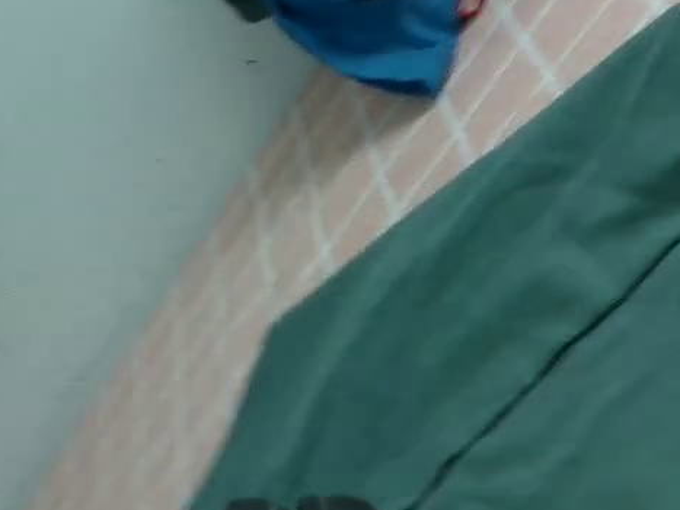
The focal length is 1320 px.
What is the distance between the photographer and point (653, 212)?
41.3 centimetres

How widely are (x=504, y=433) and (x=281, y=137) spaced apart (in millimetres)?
375

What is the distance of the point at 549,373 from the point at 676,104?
0.09 m

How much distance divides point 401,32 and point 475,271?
182 millimetres

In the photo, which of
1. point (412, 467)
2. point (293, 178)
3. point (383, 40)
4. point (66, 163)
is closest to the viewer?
point (412, 467)

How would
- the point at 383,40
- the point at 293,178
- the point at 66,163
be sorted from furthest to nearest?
the point at 66,163 > the point at 293,178 > the point at 383,40

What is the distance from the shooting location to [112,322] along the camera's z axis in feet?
2.85

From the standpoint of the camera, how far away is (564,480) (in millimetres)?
388

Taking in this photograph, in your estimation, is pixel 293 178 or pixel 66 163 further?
pixel 66 163

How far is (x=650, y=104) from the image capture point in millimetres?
427

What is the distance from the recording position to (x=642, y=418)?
372mm

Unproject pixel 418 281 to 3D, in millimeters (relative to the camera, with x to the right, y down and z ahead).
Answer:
(29, 10, 485)

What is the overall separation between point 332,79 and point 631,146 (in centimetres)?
33.4

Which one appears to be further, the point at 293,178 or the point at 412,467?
the point at 293,178

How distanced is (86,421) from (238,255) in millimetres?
170

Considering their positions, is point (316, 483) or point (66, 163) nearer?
point (316, 483)

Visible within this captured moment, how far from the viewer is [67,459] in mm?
816

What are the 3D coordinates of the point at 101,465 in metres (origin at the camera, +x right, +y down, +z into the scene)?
(-0.137, 0.121, 0.753)

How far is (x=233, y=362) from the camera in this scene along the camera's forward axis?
2.135ft

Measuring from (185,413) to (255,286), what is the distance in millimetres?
75

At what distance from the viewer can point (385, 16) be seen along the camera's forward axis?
618mm

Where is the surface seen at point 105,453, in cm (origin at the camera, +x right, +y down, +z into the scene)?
(-13.6, 11.6, 75.9)

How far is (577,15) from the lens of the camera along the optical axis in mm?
535
